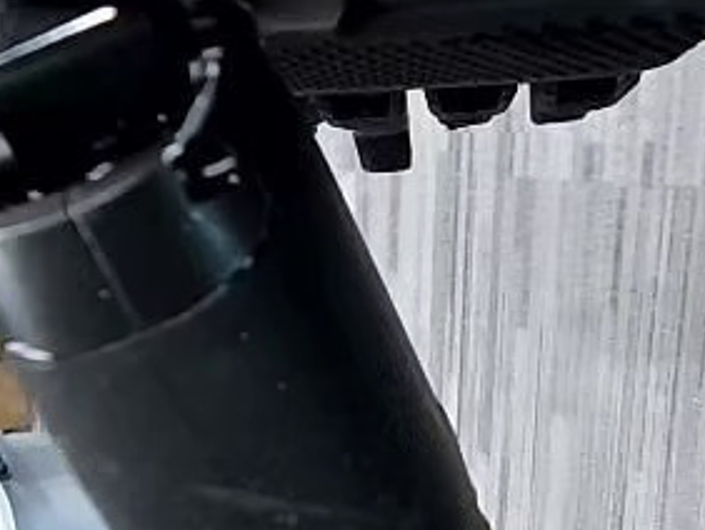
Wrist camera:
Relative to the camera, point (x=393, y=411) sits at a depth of 7 centimetres.
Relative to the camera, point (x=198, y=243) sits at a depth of 6 centimetres.
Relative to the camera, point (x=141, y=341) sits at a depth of 6 centimetres.
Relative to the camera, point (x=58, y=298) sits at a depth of 6 centimetres.
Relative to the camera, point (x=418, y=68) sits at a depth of 8 centimetres.
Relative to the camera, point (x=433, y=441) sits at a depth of 8 centimetres.
